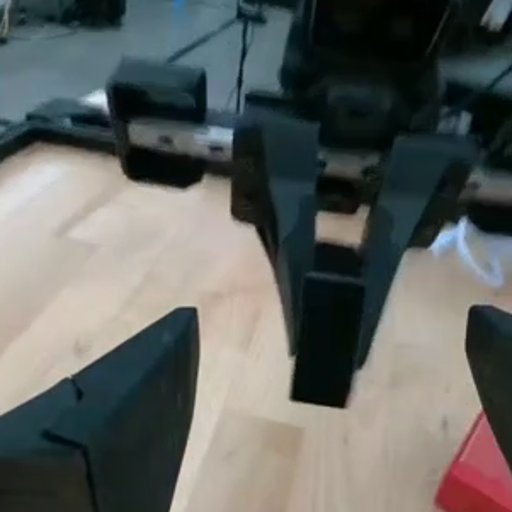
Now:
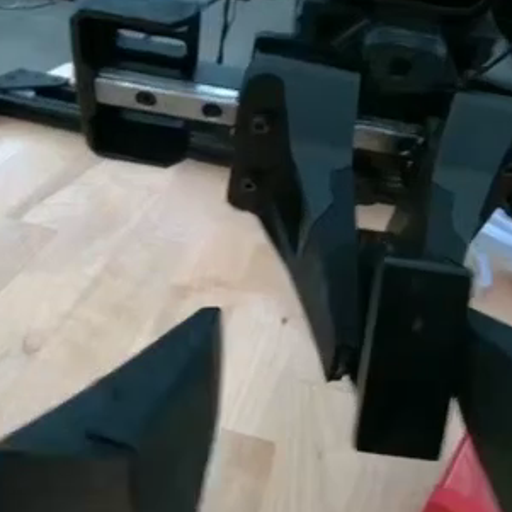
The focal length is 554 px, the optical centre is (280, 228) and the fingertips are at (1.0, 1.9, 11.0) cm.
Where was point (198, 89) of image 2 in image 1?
[207, 129]
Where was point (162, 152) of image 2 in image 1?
[182, 178]
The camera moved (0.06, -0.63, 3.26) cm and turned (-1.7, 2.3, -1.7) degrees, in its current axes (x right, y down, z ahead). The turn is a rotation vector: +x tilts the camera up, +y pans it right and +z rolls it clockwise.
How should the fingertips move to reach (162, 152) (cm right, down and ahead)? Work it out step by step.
Same point in image 1: (182, 178)
Lens distortion: small
With the camera's turn undone = (182, 178) rotated by (1.7, -2.3, 1.7) degrees = (160, 158)
Parallax in y = 158 − 152 = 6 px, too small to triangulate
Estimated depth ≈ 18.8 cm
Right of the camera = (x − centre x) × depth ÷ focal length = (162 − 280) × 18.8 ÷ 554 = -4.0 cm
Down from the camera = (y − centre y) × depth ÷ focal length = (152 − 228) × 18.8 ÷ 554 = -2.6 cm
Offset = (right, down, depth) − fingertips = (-4.0, -2.6, 18.8) − (1.0, 1.9, 11.0) = (-5.0, -4.5, 7.8) cm
Between the fingers? no
